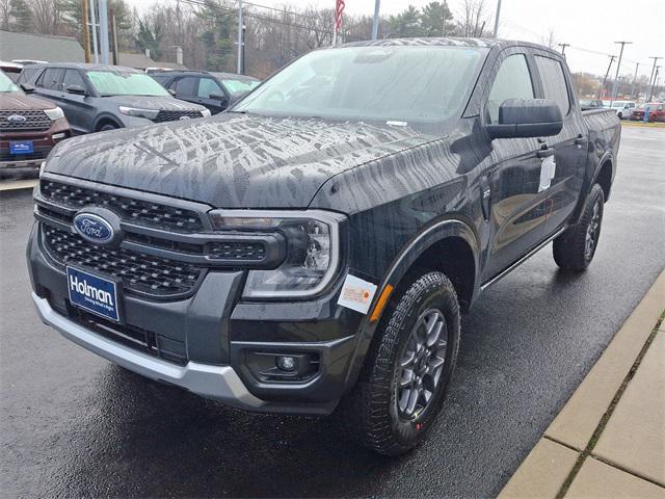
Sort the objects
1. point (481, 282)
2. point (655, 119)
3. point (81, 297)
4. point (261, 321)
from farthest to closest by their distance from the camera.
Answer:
1. point (655, 119)
2. point (481, 282)
3. point (81, 297)
4. point (261, 321)

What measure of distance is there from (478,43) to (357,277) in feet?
6.93

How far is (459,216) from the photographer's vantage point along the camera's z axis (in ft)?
8.38

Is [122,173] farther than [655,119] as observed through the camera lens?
No

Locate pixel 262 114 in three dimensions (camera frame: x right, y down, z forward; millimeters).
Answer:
(-421, -807, 3352)

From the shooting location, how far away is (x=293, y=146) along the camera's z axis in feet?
7.75

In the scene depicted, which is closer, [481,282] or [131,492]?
[131,492]

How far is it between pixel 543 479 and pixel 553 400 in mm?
746

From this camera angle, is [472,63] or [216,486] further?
[472,63]

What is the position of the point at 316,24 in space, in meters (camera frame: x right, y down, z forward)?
(-1.36, -19.01, 47.22)

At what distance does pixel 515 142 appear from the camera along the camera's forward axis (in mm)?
3184

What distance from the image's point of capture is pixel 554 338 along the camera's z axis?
12.5 ft

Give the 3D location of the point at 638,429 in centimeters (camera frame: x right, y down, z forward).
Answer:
(149, 88, 273)

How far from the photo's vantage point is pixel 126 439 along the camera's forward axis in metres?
2.54

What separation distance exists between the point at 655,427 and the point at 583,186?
227cm

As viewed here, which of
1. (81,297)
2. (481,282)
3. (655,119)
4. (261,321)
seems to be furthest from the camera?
(655,119)

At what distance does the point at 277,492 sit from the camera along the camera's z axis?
7.38 ft

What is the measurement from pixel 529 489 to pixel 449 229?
1130 mm

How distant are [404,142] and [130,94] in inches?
340

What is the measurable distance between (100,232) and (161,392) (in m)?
1.15

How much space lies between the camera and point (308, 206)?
1920mm

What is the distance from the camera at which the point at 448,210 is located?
2.45 meters

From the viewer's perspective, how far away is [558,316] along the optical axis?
4164mm
